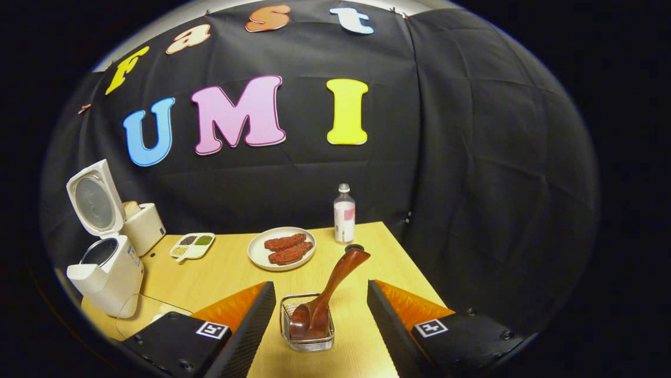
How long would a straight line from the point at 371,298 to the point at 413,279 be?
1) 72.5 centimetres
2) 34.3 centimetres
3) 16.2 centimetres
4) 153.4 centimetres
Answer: 2)
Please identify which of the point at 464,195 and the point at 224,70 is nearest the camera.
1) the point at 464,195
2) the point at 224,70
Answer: 2)
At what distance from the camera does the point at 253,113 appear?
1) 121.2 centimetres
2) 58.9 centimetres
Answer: 2)
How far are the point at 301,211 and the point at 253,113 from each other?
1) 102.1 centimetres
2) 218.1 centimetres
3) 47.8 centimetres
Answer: 3)
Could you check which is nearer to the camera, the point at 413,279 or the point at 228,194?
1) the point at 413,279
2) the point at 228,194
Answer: 1)
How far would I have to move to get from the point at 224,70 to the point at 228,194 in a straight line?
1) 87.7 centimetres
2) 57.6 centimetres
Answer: 2)
